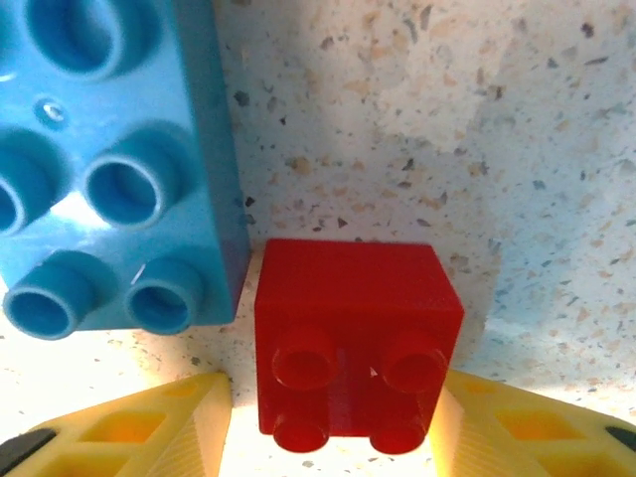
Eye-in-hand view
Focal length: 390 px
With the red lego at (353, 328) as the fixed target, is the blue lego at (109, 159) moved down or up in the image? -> down
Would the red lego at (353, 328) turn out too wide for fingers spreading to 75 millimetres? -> nope
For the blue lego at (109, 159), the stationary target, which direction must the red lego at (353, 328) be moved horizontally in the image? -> left
